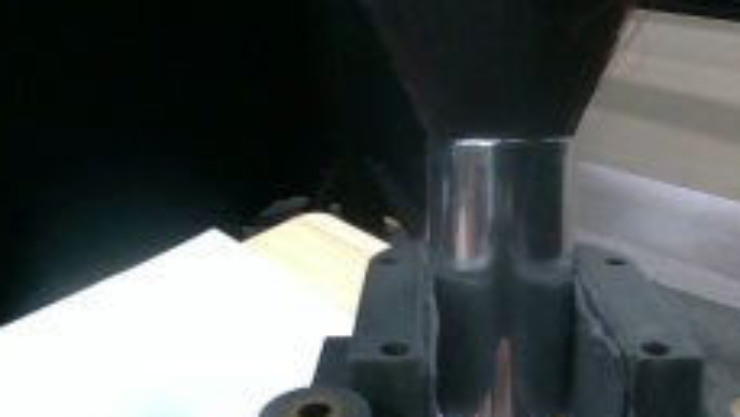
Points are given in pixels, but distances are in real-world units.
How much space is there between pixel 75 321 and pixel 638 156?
1252 millimetres

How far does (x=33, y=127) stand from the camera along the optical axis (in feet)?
2.675

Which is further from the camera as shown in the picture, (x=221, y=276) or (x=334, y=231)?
(x=334, y=231)

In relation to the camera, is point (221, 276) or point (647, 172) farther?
point (647, 172)

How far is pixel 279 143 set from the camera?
3.357 ft

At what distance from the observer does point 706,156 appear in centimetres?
135.4

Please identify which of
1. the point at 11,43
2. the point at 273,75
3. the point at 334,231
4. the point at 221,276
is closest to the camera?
the point at 221,276

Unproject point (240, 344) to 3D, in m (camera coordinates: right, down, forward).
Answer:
(-0.085, 0.091, 0.473)

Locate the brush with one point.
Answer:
[496, 195]

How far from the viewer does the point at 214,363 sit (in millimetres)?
458

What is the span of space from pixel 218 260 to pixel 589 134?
117.2cm

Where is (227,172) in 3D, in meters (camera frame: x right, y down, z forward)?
(-0.190, -0.047, 0.984)

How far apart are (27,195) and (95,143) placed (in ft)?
0.309

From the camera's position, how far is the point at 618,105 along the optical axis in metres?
1.462

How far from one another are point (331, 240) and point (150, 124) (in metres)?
0.389

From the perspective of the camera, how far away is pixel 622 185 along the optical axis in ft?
5.218

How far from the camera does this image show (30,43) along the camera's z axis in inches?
30.95

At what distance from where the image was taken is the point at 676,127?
1.379 metres
